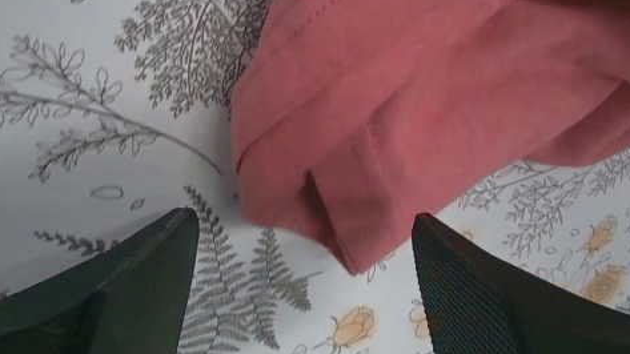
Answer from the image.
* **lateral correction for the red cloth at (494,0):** right
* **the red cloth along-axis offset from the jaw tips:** 3.0 centimeters
